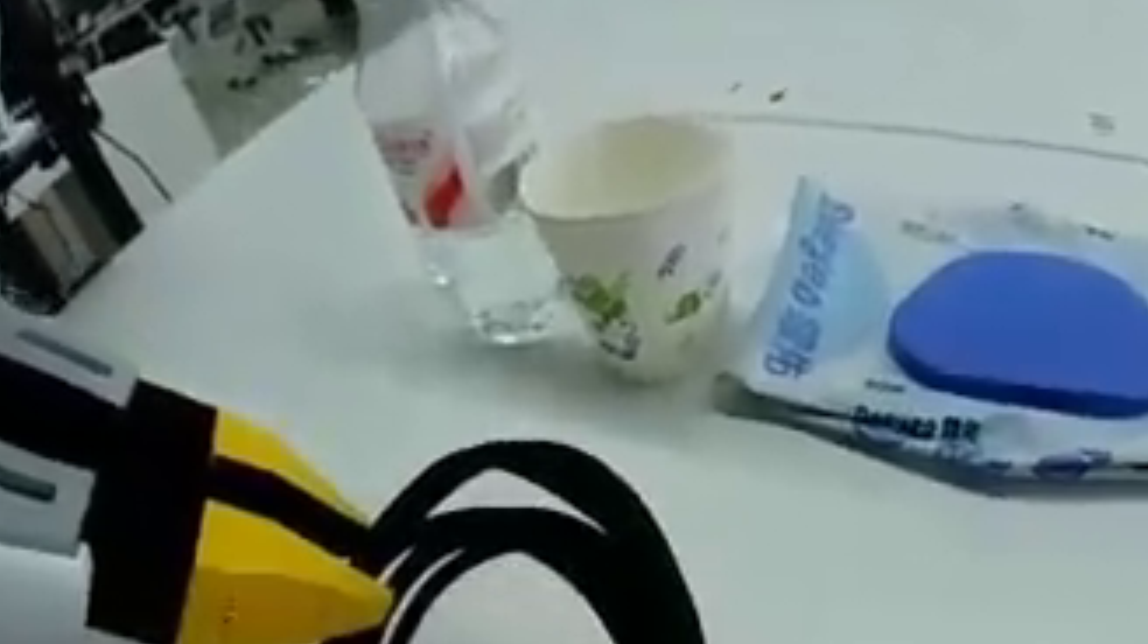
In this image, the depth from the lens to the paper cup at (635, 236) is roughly 22.7cm.
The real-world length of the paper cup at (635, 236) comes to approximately 9.3cm.
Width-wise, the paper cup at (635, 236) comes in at 6.2cm.
